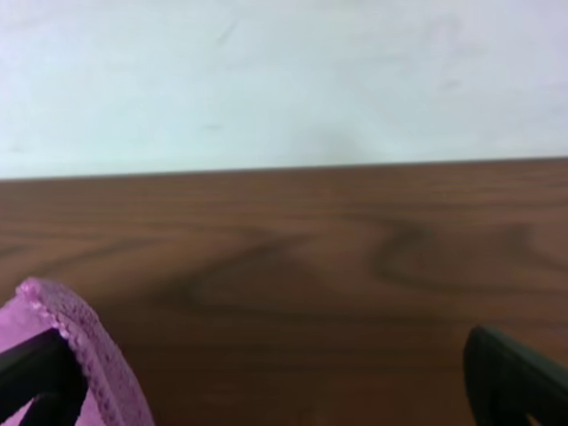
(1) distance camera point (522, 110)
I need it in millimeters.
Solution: 310 mm
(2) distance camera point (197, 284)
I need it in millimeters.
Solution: 248 mm
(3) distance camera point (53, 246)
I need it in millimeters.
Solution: 269 mm
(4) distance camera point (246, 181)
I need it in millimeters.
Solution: 305 mm
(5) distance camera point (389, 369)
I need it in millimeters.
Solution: 213 mm
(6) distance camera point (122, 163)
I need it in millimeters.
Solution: 323 mm
